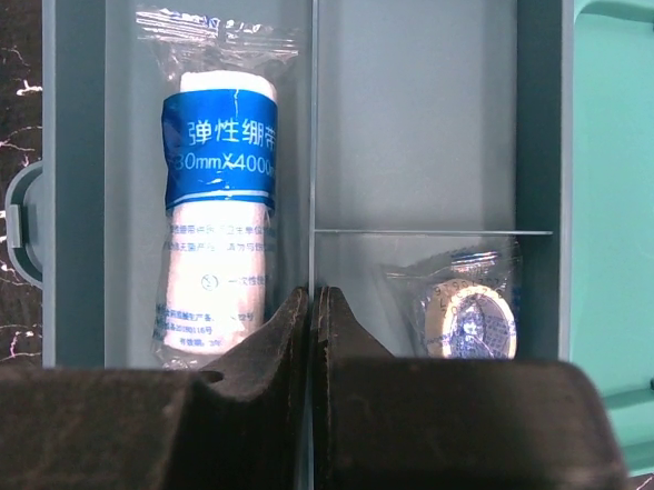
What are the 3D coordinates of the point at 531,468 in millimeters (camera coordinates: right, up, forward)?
(14, -15, 29)

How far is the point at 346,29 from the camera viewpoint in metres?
0.150

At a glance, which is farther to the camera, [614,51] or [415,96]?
[614,51]

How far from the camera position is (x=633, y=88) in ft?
0.634

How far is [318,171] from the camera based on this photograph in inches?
5.89

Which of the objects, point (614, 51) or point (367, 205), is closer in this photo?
point (367, 205)

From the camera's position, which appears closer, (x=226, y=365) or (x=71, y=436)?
(x=71, y=436)

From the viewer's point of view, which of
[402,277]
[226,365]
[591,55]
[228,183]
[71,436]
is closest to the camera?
[71,436]

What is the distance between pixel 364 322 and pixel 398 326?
0.47 inches

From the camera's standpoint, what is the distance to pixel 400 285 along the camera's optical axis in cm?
14.8

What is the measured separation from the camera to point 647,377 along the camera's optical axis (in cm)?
20.2

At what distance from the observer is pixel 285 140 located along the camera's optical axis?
5.78 inches

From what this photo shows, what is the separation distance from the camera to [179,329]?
12.7cm

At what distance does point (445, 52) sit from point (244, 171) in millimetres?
83

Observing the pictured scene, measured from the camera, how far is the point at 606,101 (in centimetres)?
19.1

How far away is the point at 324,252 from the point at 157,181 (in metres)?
0.061

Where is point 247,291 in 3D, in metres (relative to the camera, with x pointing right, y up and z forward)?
(-0.023, -0.014, 0.129)

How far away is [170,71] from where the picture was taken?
0.484 feet

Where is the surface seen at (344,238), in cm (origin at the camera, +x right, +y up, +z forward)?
(0.6, 0.2, 14.8)

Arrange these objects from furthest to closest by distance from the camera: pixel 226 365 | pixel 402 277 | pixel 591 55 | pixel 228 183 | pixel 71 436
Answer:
1. pixel 591 55
2. pixel 402 277
3. pixel 228 183
4. pixel 226 365
5. pixel 71 436

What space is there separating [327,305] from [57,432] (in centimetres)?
8.9

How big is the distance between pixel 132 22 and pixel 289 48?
5.4cm

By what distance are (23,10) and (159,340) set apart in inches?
10.13
